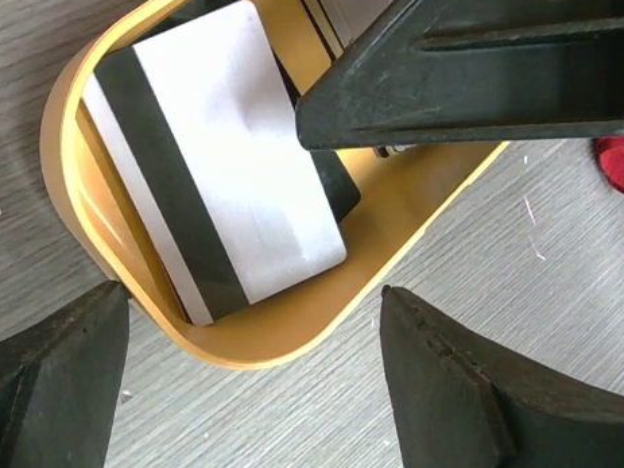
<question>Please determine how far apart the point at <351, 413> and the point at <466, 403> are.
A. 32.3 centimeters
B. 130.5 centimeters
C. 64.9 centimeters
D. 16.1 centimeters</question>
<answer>D</answer>
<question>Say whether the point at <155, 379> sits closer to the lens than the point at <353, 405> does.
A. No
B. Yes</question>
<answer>B</answer>
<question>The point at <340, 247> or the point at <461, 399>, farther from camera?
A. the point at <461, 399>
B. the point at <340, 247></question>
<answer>B</answer>
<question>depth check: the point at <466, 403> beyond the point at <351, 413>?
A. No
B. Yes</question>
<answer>A</answer>
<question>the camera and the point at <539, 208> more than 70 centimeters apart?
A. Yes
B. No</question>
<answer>B</answer>
